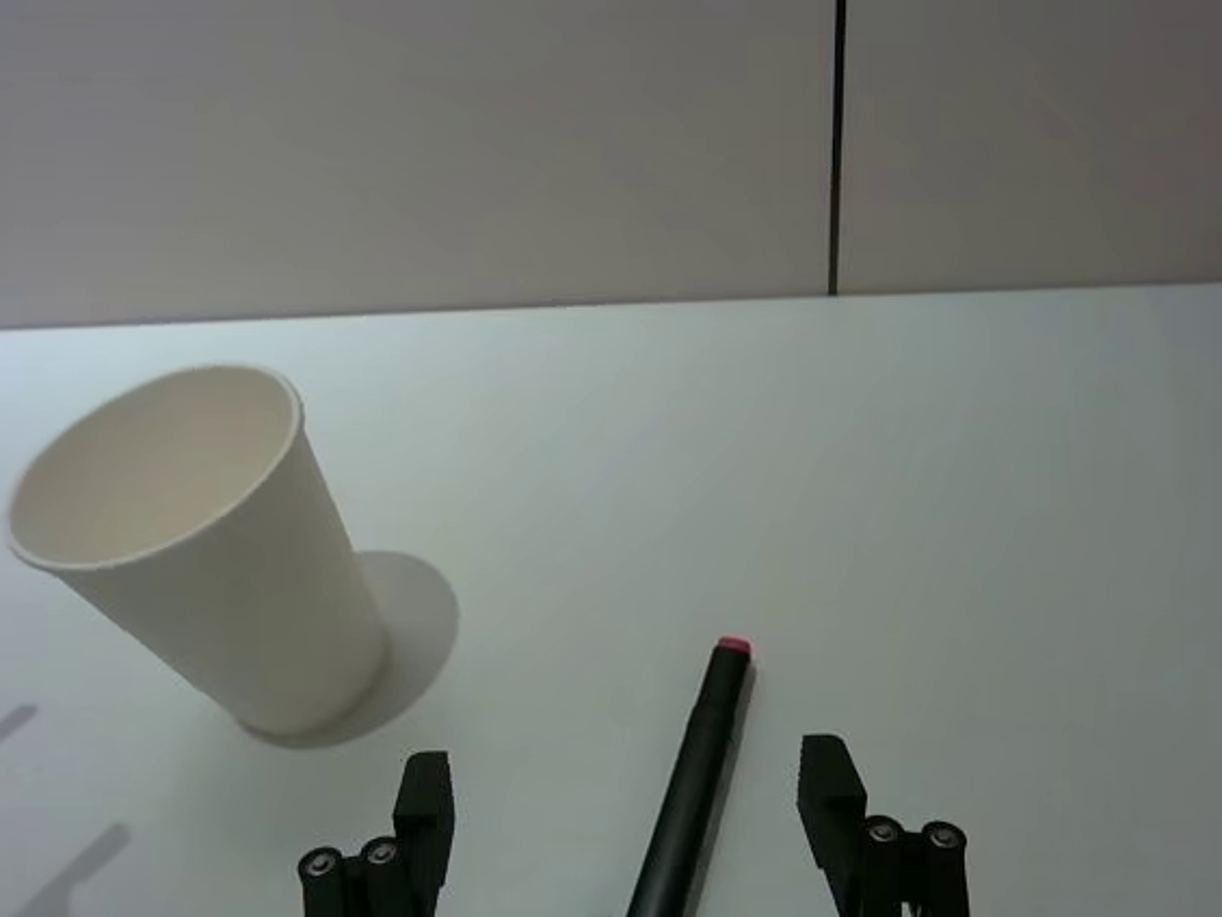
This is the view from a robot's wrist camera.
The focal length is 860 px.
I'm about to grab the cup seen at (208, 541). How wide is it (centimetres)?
8.2
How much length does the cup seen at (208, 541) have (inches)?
5.1
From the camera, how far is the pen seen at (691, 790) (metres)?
0.266
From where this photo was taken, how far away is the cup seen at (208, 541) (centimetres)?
23.4
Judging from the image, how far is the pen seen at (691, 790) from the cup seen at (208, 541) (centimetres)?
16.0
